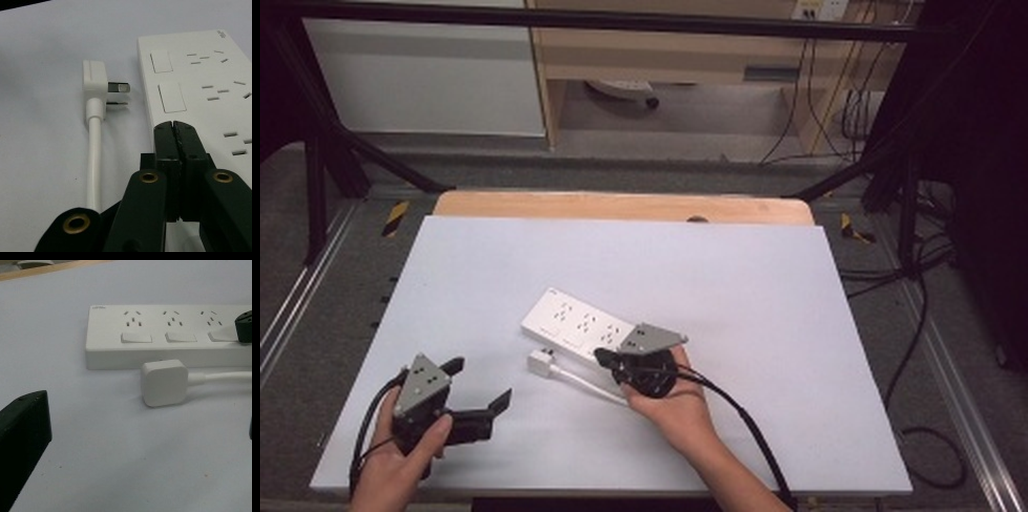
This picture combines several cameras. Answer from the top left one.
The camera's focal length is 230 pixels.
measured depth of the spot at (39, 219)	13 cm
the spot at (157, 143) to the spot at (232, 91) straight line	9 cm
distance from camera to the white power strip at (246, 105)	13 cm
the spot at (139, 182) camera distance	7 cm
